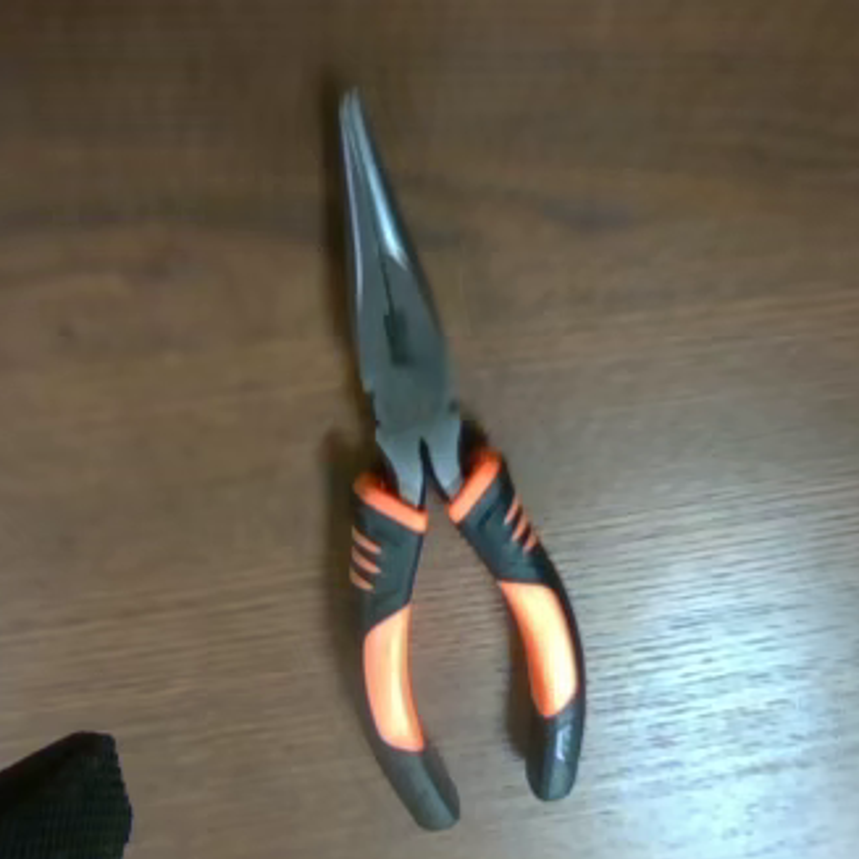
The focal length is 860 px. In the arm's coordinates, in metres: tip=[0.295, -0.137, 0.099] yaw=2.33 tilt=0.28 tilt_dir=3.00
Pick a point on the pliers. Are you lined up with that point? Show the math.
Pliers: pixel (429, 442)
Going straight down, the gripper lands at: (443, 523)
Offset right in the picture ~ -0.003 m
Offset up in the picture ~ 0.018 m
Picture right, in the arm's axes = (cos(yaw), sin(yaw)) = (cos(2.33), sin(2.33)) = (-0.688, 0.725)
Picture up, in the arm's axes = (-sin(yaw), cos(yaw)) = (-0.725, -0.688)
Move = offset right * picture right + offset up * picture up = -0.003 * (-0.688, 0.725) + 0.018 * (-0.725, -0.688) = (-0.011, -0.015) m
Target = tip + move = (0.295, -0.137) + (-0.011, -0.015) = (0.284, -0.152) m
Distance to move = sqrt((-0.011)**2 + (-0.015)**2) = 0.019 m
Lined up (within 0.02 m)? 0.019 < 0.02, so yes
